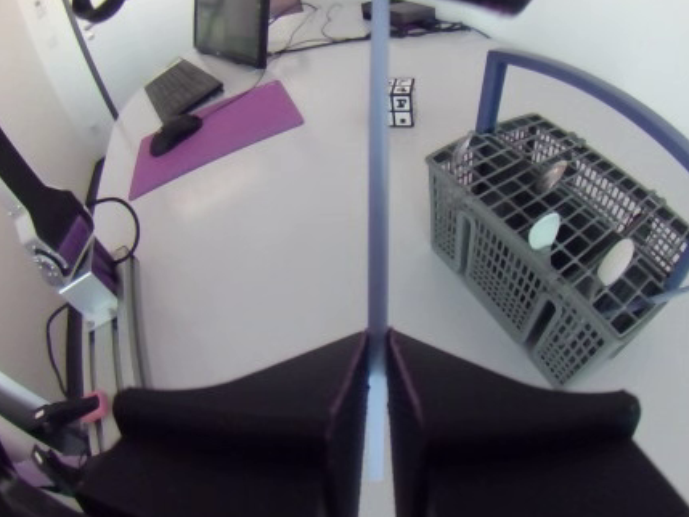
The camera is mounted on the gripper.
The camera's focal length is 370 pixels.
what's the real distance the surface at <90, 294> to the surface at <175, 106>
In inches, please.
The straight-line distance between the surface at <90, 294> and the surface at <175, 106> is 23.1in.

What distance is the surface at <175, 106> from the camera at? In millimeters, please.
Seen from the camera, the surface at <175, 106> lies at a depth of 761mm.

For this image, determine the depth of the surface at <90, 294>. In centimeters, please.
The surface at <90, 294> sits 34.9cm from the camera.

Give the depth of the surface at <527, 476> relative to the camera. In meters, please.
The depth of the surface at <527, 476> is 0.037m.

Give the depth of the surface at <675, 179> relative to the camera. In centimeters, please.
The surface at <675, 179> sits 37.4cm from the camera.

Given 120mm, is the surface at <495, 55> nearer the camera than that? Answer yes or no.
No.

